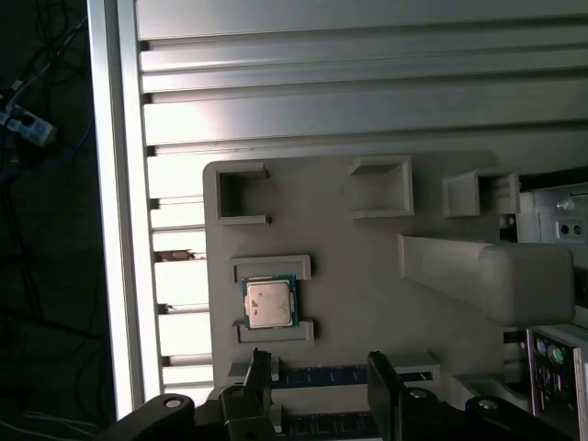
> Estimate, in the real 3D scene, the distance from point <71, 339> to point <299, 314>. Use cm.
about 112.8 centimeters
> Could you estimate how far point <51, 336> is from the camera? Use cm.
about 110.9 centimeters
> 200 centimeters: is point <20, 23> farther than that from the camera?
no
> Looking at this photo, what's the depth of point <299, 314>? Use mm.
about 267 millimeters
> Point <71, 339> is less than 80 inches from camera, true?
yes
